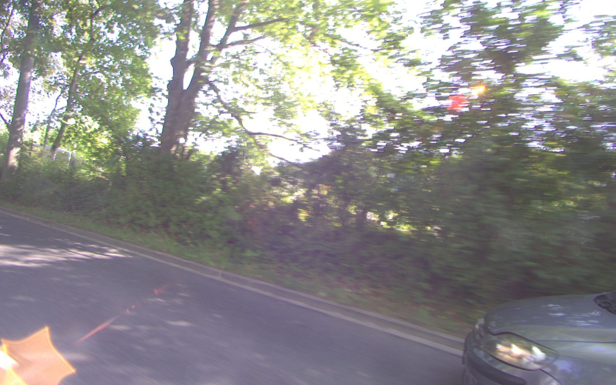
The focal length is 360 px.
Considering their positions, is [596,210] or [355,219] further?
[355,219]

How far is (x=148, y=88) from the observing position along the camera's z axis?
30.9 feet

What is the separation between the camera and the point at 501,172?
5115 millimetres

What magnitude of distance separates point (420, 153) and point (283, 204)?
2850mm

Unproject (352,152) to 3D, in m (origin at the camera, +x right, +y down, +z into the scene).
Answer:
(0.87, -0.76, 7.11)

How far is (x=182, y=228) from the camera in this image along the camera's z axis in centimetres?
814

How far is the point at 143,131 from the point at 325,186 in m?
5.98

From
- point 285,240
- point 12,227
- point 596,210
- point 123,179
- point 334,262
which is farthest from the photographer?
point 123,179

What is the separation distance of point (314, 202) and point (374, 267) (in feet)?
5.08

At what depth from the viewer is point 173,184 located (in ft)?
28.1

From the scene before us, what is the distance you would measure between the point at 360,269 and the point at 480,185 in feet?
7.62

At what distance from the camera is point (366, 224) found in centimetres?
733

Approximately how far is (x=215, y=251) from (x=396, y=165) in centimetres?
392

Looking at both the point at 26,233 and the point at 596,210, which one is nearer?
the point at 596,210

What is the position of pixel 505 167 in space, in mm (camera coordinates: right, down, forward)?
(2739, -338, 5051)

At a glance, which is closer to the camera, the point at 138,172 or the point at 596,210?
the point at 596,210

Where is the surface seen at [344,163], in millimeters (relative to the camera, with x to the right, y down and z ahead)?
(723, -566, 7212)

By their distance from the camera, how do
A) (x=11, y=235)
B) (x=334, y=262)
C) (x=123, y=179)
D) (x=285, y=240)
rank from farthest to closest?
(x=123, y=179) → (x=11, y=235) → (x=285, y=240) → (x=334, y=262)

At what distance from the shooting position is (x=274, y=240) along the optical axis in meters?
6.93

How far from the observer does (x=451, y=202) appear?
17.4ft

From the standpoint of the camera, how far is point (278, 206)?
301 inches

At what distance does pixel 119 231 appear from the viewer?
8.37 metres

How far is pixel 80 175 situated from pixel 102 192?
1.83 meters
